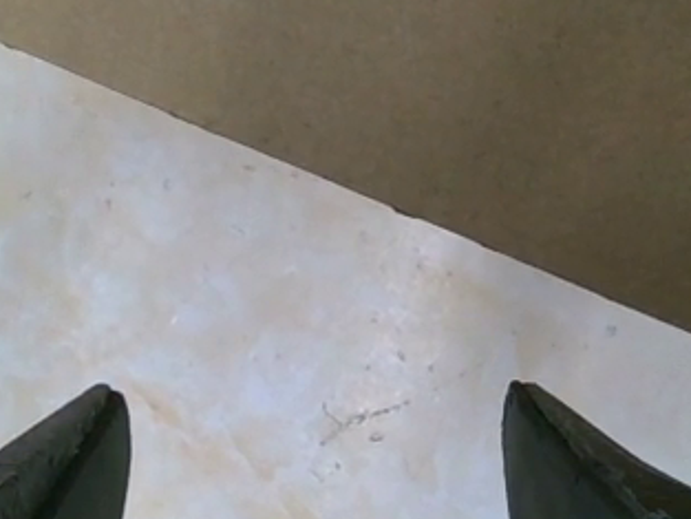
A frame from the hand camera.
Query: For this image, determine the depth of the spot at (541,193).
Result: 9.4 cm.
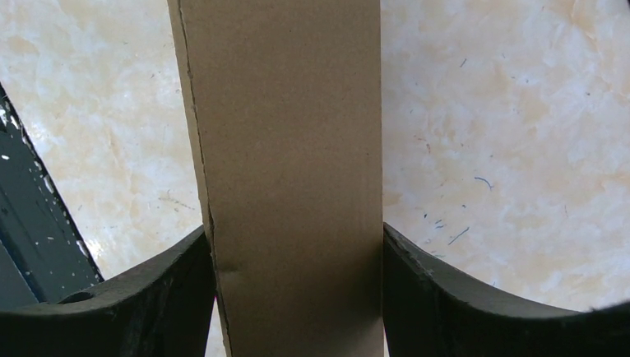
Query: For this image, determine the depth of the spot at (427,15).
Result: 27.5 cm.
